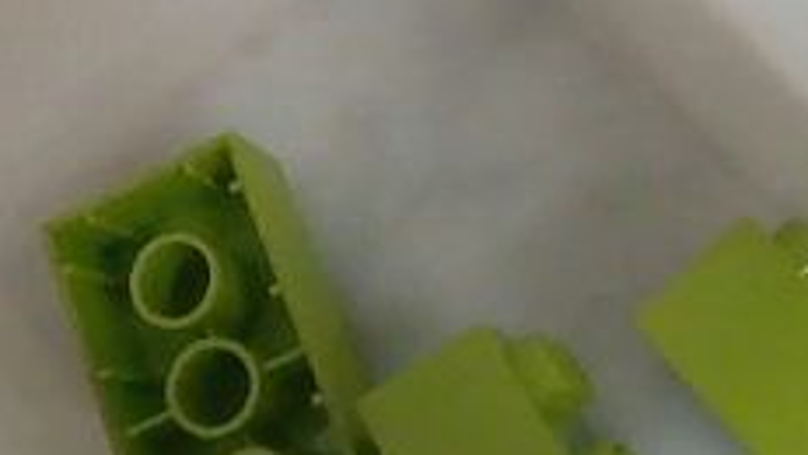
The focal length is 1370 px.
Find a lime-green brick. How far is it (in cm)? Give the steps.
Pixel: (211, 334)
Edge pixels: (97, 385), (337, 297)
Size in the image = √((337 - 97)² + (385 - 297)²) = 256 px
Physical size ≈ 3.5 cm
Distance = focal length × physical size / size in the image = 1370 × 3.5 / 256 = 18.7 cm
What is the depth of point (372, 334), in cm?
20.3
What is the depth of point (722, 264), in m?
0.16
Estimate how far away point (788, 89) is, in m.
0.12
